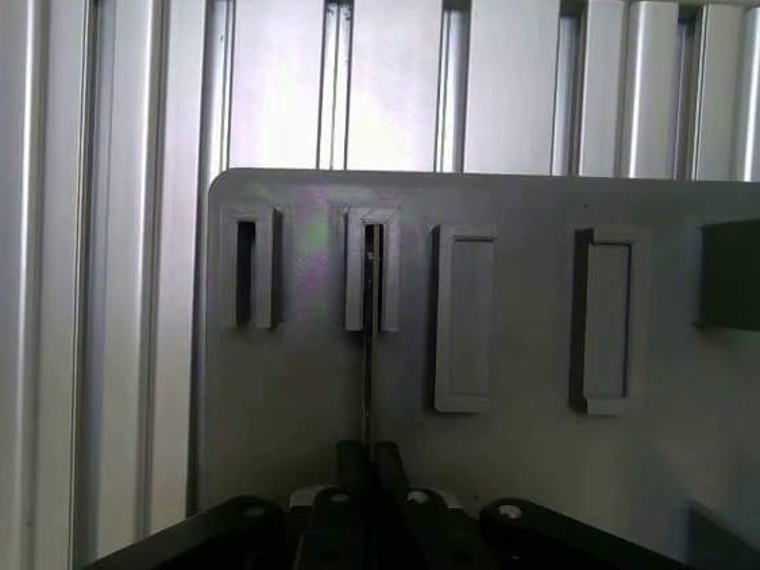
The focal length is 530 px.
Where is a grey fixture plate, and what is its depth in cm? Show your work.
Location: (512, 430)
Edge pixels: (476, 506), (486, 175)
Size in the image = √((486 - 476)² + (506 - 175)²) = 331 px
Physical size ≈ 10.8 cm
Depth = focal length · physical size / size in the image = 530 · 10.8 / 331 = 17.3 cm
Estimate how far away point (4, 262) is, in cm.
17.8
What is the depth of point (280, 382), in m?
0.173
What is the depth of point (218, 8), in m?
0.180
